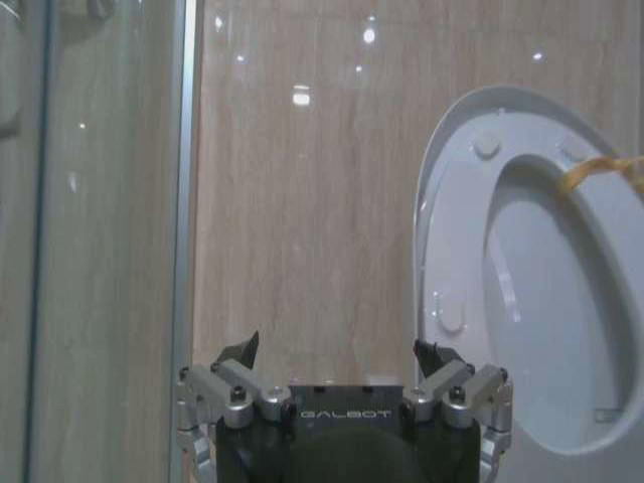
Prompt: how far away is point (x=621, y=273) from the camera in this shot
Report lengths in inches. A rough figure will do. Just the number.
Response: 17

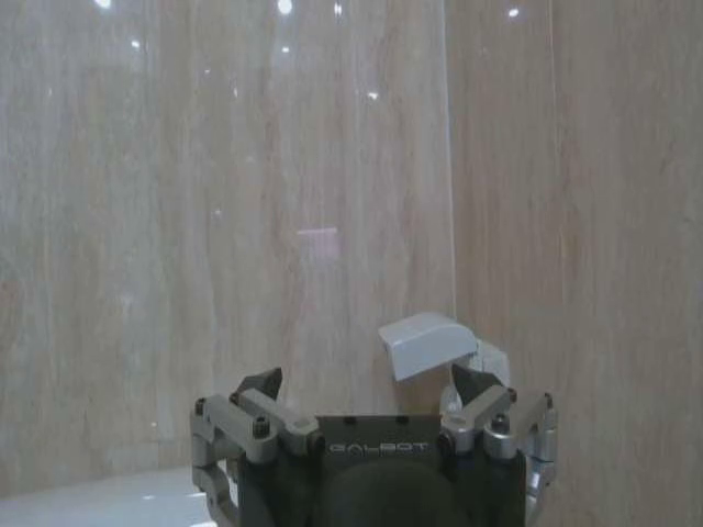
Prompt: how far away is point (x=478, y=249) from the camera in this shot
Report lengths in inches. A rough figure will do. Just the number.
Response: 21

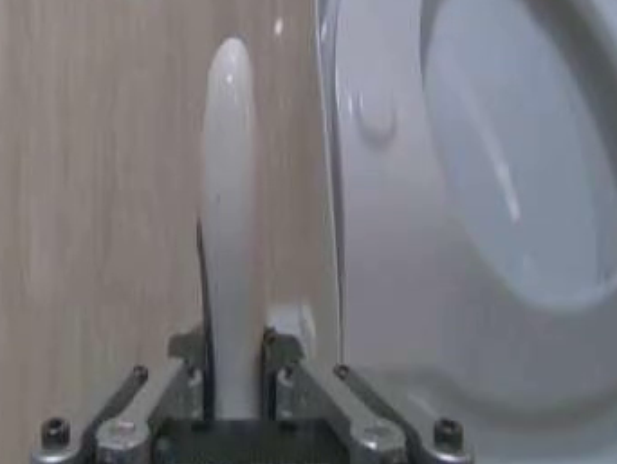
Prompt: how far away is point (x=136, y=237) from the camera in this shot
Report lengths in inches. A rough figure will do. Just the number.
Response: 31

